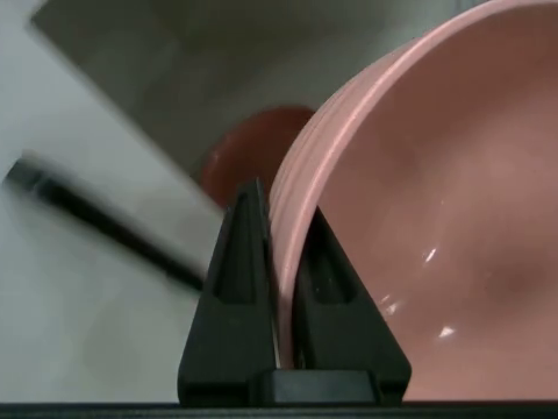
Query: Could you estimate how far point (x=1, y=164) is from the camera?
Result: 3.9 inches
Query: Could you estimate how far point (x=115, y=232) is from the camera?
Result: 4.3 inches
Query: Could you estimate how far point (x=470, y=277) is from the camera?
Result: 6.8 inches
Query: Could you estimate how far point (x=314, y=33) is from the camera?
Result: 20.4 inches
